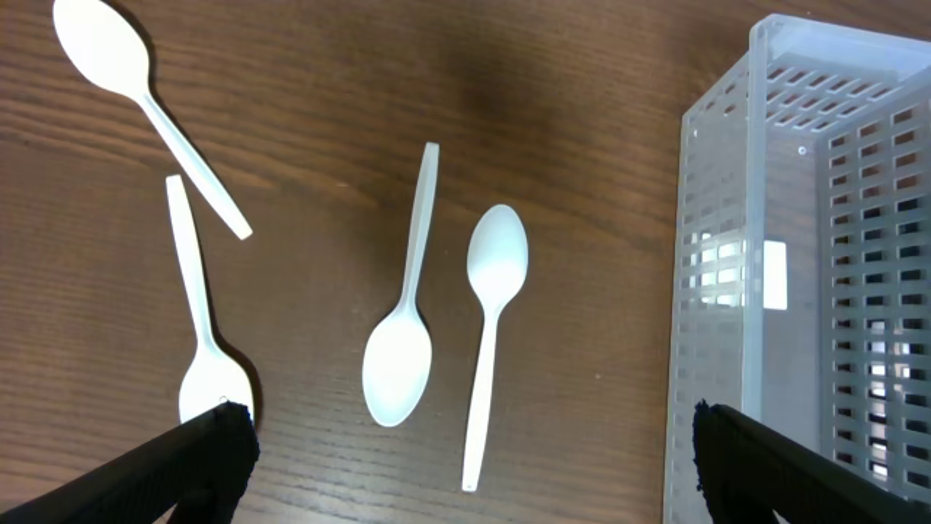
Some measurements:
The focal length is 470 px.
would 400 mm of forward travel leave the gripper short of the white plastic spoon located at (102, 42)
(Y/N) N
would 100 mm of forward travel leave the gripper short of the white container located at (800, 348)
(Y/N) Y
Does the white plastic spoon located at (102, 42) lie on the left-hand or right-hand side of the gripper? left
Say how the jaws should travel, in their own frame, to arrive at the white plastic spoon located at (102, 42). 216 mm left; 68 mm up; 232 mm forward
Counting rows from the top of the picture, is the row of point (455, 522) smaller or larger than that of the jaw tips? larger
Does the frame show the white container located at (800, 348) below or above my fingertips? above
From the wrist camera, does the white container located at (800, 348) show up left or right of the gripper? right
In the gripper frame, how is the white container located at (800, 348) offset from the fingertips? 218 mm right; 114 mm down; 182 mm forward
